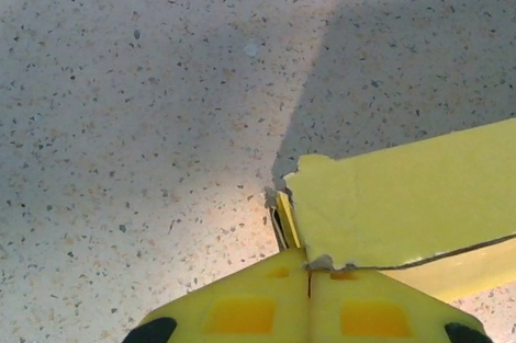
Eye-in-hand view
### Turning the image 90 degrees clockwise, in which half would the cardboard at pixel (471, 210) land, bottom or top?
Bottom

### Which side, left or right, should the arm veer to avoid clipping the cardboard at pixel (471, 210)?
Left

